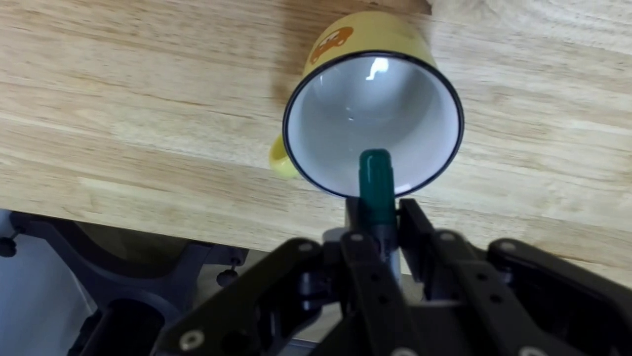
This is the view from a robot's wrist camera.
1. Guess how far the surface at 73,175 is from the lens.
35.5 centimetres
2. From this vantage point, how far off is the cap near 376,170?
16.6 centimetres
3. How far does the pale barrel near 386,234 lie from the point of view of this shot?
15.7 centimetres
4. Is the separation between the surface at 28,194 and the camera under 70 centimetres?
yes
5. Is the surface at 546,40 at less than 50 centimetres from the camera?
yes
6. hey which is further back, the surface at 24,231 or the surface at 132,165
the surface at 24,231
